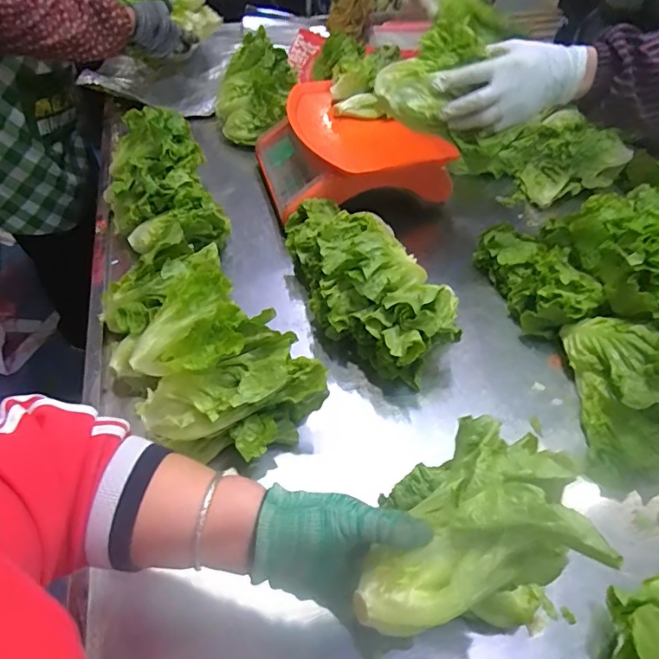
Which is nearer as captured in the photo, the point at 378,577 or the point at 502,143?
the point at 378,577

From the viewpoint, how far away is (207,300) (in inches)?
22.33

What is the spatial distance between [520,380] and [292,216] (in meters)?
0.411

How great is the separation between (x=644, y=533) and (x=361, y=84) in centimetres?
77.0

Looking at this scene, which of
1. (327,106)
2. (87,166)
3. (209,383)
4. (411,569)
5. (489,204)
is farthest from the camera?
(87,166)

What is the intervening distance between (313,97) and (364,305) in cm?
46.3

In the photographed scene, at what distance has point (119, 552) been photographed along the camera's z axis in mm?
337

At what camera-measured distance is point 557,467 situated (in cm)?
32.4

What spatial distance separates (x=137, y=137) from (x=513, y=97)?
54.3 centimetres

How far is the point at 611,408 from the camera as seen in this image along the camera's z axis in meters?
0.587

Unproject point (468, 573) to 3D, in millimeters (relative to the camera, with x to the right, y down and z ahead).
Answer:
(83, 146, 305)

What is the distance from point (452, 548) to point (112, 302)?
49.9 cm

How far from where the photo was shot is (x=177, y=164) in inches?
29.57

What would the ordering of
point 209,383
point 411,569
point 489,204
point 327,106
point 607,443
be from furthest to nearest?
point 489,204 → point 327,106 → point 607,443 → point 209,383 → point 411,569

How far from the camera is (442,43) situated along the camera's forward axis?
2.012 ft

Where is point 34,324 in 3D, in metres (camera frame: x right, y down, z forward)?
(-1.050, -0.019, 1.713)

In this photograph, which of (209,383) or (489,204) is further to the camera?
(489,204)

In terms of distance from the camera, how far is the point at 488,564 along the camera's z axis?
308 mm

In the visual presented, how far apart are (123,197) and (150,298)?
237 mm

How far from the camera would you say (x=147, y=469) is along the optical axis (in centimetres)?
34.4

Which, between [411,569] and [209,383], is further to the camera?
[209,383]

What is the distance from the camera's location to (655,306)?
0.574 meters

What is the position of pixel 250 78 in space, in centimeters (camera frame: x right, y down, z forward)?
(-15.7, -50.0, 96.4)
